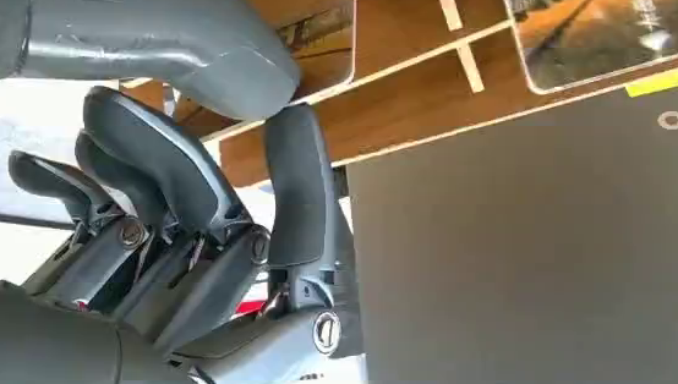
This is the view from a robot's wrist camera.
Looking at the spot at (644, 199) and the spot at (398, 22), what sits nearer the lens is the spot at (398, 22).
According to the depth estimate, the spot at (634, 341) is 22 cm from the camera.
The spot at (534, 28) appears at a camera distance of 14 cm.
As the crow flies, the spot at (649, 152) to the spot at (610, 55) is 13 cm.
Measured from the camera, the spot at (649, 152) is 25 cm away.
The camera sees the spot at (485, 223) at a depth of 26 cm.
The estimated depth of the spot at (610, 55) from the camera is 14 cm.
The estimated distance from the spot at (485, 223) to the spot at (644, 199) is 6 cm.
